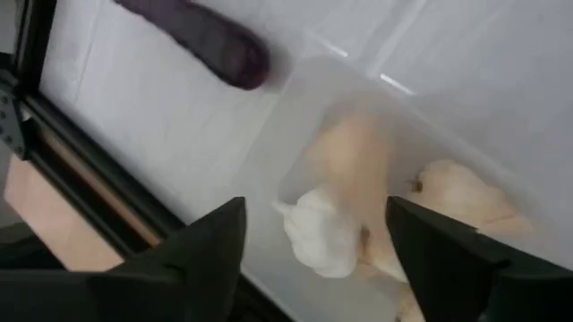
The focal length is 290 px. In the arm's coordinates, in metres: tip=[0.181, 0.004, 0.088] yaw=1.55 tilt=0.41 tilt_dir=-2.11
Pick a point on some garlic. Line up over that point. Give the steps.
Garlic: at (323, 231)
Spot straight below the gripper: (355, 170)
Gap right in the image ≈ -0.009 m
Gap up in the image ≈ -0.027 m
Image right, in the arm's axes = (cos(yaw), sin(yaw)) = (cos(1.55), sin(1.55)) = (0.021, 1.000)
Image up, in the arm's axes = (-sin(yaw), cos(yaw)) = (-1.000, 0.021)
Move = gap right × image right + gap up × image up = -0.009 × (0.021, 1.000) + (-0.027) × (-1.000, 0.021) = (0.027, -0.010) m
New position = tip + move = (0.181, 0.004) + (0.027, -0.010) = (0.208, -0.006) m
Length of the move = √(0.027² + (-0.010)²) = 0.029 m
Lined up already (within 0.02 m)? 0.029 ≥ 0.02, so no
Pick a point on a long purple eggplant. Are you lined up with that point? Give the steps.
Long purple eggplant: at (221, 43)
Spot straight below the gripper: (355, 170)
Gap right in the image ≈ -0.077 m
Gap up in the image ≈ 0.082 m
Image right, in the arm's axes = (cos(yaw), sin(yaw)) = (cos(1.55), sin(1.55)) = (0.021, 1.000)
Image up, in the arm's axes = (-sin(yaw), cos(yaw)) = (-1.000, 0.021)
Move = gap right × image right + gap up × image up = -0.077 × (0.021, 1.000) + 0.082 × (-1.000, 0.021) = (-0.084, -0.075) m
New position = tip + move = (0.181, 0.004) + (-0.084, -0.075) = (0.097, -0.071) m
Length of the move = √((-0.084)² + (-0.075)²) = 0.113 m
Lined up (within 0.02 m)? 0.113 ≥ 0.02, so no
